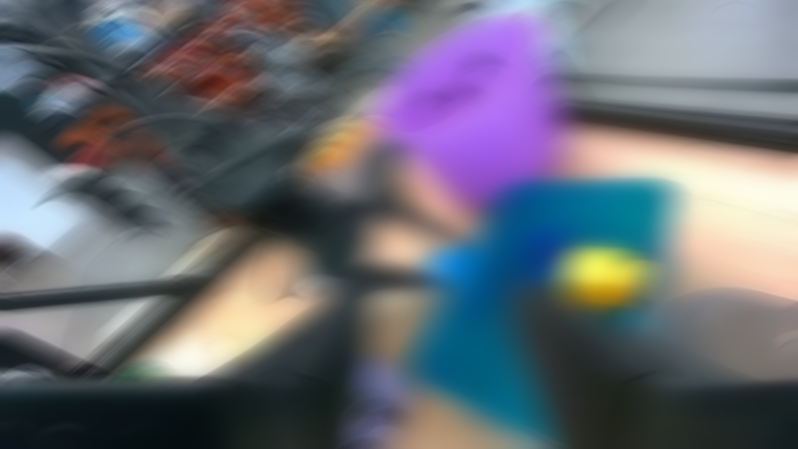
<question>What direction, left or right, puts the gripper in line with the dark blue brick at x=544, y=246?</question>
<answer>right</answer>
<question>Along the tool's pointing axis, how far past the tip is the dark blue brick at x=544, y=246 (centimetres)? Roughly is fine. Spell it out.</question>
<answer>twenty-one centimetres</answer>
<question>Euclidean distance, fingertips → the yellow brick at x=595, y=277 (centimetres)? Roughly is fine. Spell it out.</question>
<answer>twenty-one centimetres</answer>
